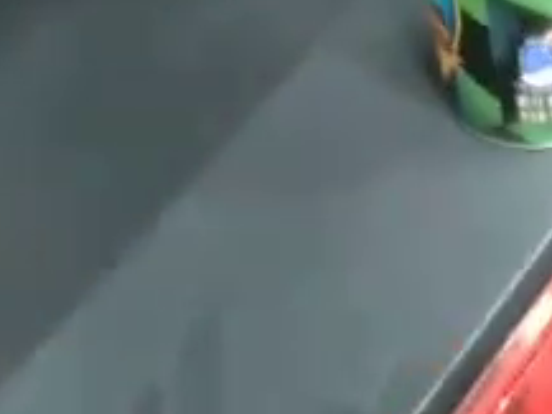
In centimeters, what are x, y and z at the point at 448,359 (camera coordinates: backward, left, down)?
(-23.3, -4.8, 4.3)

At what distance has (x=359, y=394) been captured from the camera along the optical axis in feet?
0.766

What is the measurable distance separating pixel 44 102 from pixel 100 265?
0.098 metres

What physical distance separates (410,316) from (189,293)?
7.4cm

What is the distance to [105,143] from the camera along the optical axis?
32.7 centimetres

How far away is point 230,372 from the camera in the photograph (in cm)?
25.0

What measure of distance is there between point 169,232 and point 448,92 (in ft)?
0.350

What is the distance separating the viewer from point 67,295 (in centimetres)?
28.6

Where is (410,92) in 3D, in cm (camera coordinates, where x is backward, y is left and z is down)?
(-29.9, -4.7, -4.0)

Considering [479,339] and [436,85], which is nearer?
[479,339]

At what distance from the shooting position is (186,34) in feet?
1.154

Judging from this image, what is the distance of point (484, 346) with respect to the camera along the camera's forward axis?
9.15 inches

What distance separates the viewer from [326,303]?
10.04 inches

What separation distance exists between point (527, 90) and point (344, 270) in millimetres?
77

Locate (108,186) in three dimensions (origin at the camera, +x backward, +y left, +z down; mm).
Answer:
(-312, 64, -8)

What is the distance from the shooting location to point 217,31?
0.348 meters

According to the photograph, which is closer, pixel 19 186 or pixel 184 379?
pixel 184 379

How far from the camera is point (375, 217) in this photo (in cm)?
27.0

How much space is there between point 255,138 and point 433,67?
0.225ft

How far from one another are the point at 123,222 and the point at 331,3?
0.403 feet
